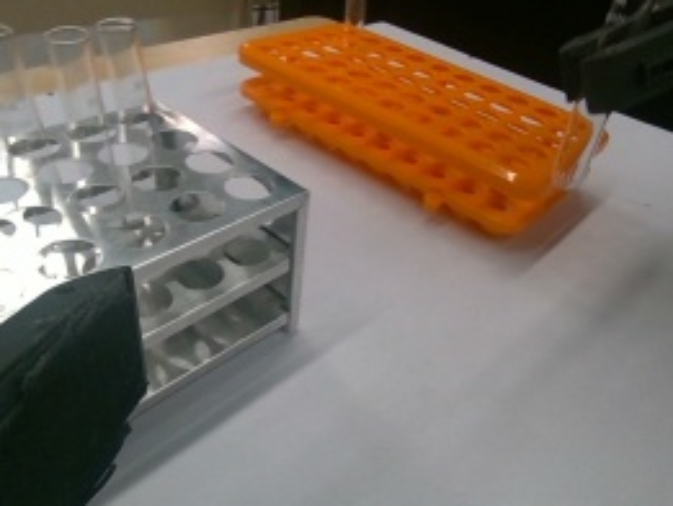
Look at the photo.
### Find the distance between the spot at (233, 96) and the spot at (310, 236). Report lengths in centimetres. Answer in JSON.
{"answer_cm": 19.0}

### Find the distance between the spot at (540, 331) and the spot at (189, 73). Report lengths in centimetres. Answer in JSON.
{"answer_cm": 36.1}

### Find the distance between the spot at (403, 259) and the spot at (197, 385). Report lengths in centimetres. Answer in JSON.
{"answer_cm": 13.6}

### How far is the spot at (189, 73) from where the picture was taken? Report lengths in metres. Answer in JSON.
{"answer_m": 0.484}

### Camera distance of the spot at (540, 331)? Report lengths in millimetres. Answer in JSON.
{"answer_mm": 277}

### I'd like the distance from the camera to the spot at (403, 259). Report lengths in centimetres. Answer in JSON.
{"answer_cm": 31.3}

